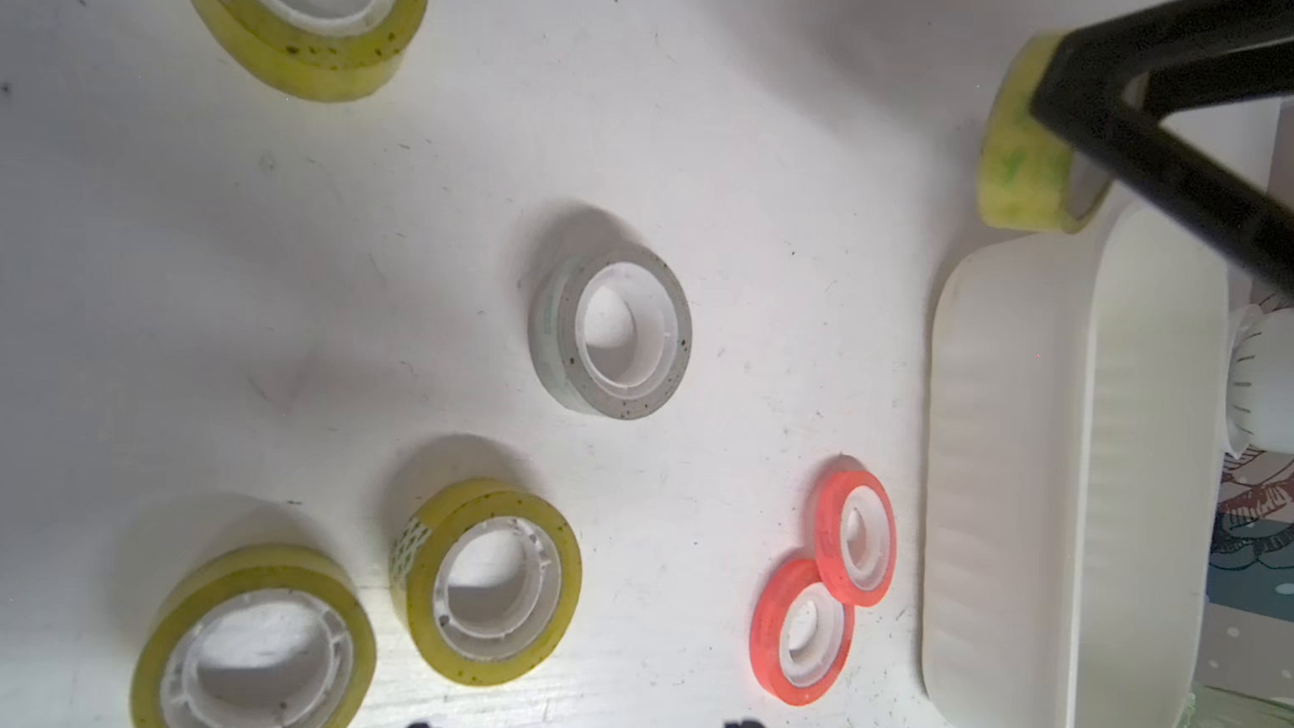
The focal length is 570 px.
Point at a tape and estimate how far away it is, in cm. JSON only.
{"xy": [256, 660], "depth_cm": 13.4}
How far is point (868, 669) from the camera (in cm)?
26.1
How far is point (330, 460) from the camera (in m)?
0.139
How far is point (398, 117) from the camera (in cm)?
14.1
